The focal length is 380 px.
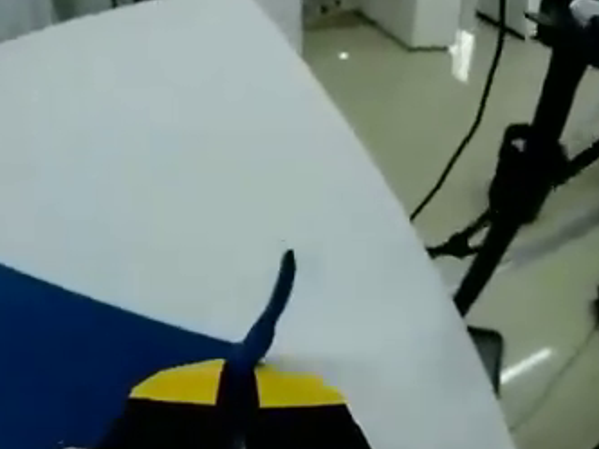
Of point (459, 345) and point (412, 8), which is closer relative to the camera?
point (459, 345)

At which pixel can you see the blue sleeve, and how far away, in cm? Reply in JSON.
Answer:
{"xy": [36, 345], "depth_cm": 17.1}

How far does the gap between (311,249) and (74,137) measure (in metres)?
0.27

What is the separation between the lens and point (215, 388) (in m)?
0.09

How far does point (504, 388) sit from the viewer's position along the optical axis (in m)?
0.86

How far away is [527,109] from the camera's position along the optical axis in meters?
1.97

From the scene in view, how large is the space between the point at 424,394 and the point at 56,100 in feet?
1.64

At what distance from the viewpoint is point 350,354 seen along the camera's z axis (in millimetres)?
188

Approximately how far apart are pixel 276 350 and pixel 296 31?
7.433ft

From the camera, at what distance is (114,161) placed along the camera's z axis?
0.30 metres

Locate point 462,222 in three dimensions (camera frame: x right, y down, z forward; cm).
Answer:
(62.3, 0.5, 136.7)

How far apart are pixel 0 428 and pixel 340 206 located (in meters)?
0.25

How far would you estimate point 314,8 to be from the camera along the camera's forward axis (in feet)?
10.28

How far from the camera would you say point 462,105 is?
1.97 metres

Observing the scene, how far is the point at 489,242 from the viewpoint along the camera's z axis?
0.43 metres

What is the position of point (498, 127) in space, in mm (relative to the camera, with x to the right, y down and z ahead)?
(1090, -481, 1817)

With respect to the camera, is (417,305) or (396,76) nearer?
(417,305)

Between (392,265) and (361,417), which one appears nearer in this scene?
(361,417)
